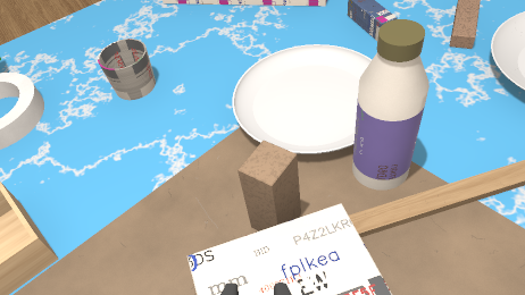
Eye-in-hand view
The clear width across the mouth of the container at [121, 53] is 52 mm.
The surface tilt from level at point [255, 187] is 90 deg.
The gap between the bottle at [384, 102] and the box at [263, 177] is 63 mm.
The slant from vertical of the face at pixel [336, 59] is 62 deg.
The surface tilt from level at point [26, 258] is 90 deg.
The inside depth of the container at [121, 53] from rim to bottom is 43 mm.
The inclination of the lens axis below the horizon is 48 deg.
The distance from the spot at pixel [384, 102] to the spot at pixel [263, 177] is 103 mm.
